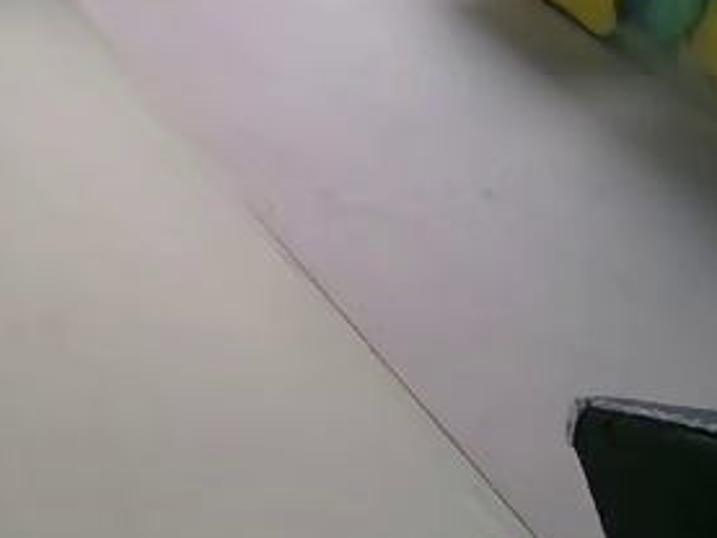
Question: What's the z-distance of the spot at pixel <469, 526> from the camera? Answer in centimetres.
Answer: 25.6 cm or so.

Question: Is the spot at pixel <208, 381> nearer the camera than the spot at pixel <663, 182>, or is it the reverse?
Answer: It's the spot at pixel <208, 381>.

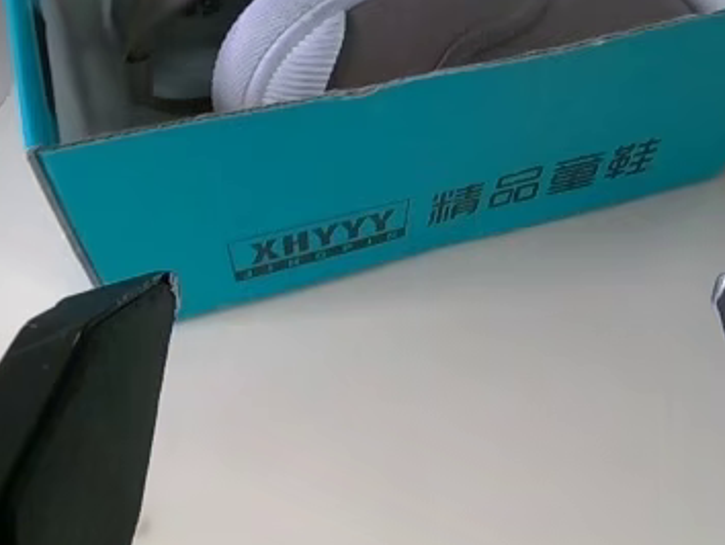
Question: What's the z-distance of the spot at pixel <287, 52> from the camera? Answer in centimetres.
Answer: 21.5 cm or so.

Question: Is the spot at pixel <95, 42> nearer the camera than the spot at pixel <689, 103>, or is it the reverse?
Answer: It's the spot at pixel <689, 103>.

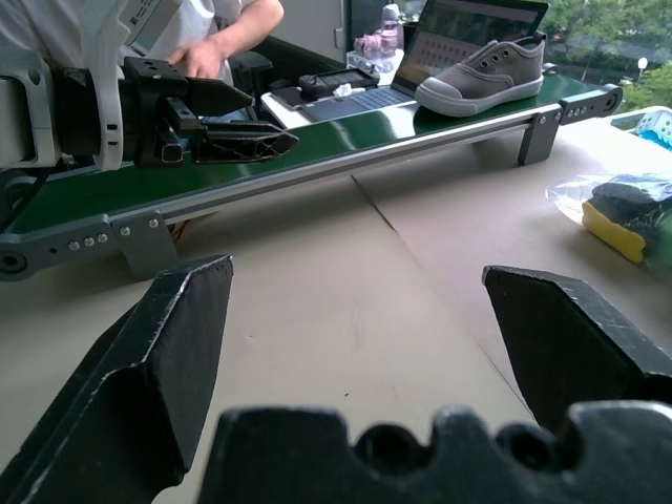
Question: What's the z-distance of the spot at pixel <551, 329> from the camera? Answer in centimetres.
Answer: 7.6 cm or so.

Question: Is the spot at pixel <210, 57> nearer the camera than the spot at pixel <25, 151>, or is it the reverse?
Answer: It's the spot at pixel <25, 151>.

